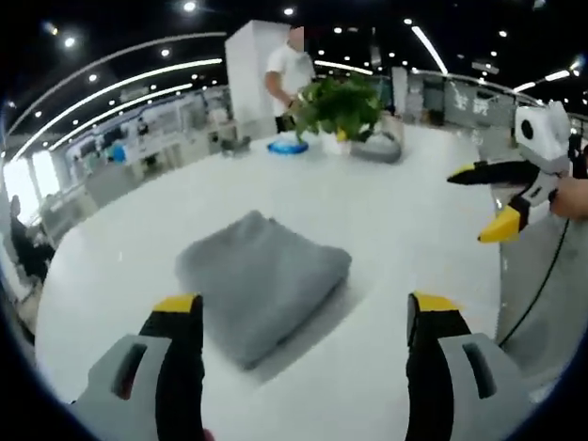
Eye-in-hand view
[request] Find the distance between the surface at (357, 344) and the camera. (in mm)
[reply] 176 millimetres.
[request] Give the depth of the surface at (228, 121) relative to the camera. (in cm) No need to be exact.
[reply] 278 centimetres.
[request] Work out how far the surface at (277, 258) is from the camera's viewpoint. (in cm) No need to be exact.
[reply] 25 centimetres.
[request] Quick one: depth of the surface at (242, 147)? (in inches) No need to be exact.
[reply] 33 inches.
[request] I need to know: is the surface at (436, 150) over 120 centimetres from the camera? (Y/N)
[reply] N.
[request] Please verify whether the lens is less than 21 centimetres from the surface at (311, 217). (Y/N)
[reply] N.
